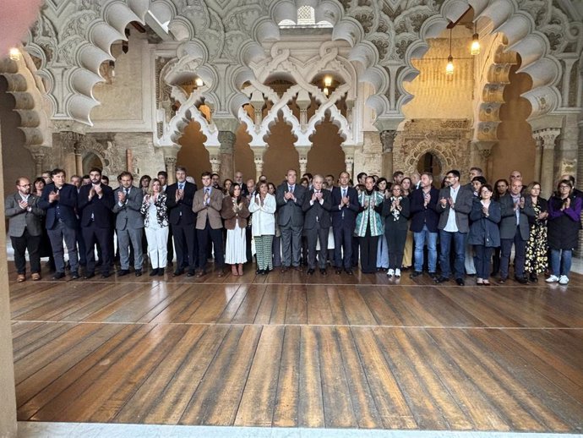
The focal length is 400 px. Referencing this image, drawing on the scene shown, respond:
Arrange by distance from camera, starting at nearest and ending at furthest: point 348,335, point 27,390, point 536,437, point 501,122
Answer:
point 536,437 < point 27,390 < point 348,335 < point 501,122

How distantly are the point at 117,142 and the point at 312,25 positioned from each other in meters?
7.90

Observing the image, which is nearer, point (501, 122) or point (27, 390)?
point (27, 390)

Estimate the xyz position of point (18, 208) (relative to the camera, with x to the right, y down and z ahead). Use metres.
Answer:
(-4.41, -0.17, 6.38)

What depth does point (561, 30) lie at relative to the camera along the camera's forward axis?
7773 millimetres

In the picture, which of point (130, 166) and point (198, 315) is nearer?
point (198, 315)

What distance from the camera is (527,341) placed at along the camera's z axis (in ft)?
12.9

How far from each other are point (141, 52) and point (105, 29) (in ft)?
21.8

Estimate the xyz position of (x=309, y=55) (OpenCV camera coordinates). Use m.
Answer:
(0.60, -5.43, 13.12)

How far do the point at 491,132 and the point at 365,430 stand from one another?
12.5m

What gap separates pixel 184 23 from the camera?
7867 millimetres

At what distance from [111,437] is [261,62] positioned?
1252 centimetres

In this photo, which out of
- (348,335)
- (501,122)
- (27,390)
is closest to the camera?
(27,390)

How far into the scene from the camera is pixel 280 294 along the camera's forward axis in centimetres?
559

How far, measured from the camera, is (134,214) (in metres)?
6.75

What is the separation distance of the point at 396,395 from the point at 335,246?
4.26 metres

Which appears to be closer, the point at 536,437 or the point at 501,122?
the point at 536,437

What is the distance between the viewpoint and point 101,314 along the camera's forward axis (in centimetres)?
477

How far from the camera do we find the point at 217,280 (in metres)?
6.43

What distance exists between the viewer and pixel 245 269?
23.9 feet

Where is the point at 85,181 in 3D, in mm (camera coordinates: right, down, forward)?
(-3990, -729, 7664)

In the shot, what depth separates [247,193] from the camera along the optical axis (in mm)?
7762

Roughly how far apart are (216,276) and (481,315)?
4070mm
